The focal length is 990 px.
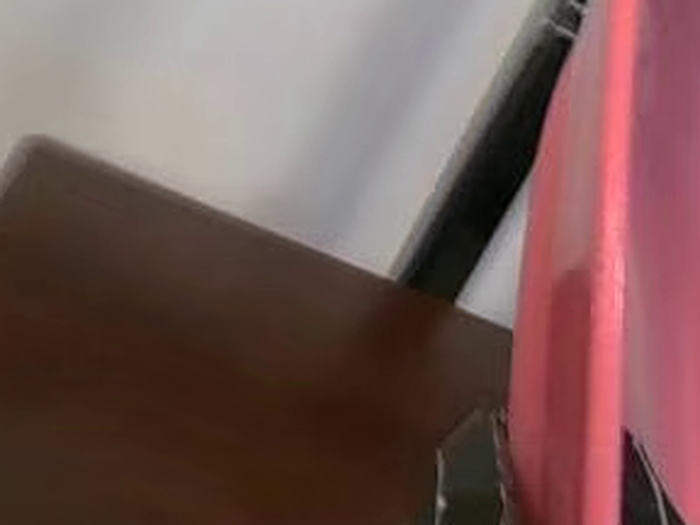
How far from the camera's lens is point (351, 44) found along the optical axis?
854 mm

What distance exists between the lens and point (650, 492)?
8.3 cm

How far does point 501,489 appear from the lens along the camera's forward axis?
0.281ft

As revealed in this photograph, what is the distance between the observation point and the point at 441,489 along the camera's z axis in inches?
3.36

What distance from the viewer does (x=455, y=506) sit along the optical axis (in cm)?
8.3

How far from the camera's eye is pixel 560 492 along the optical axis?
7.8 centimetres

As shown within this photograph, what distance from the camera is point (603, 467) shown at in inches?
2.81

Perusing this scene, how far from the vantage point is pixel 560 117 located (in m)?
0.106
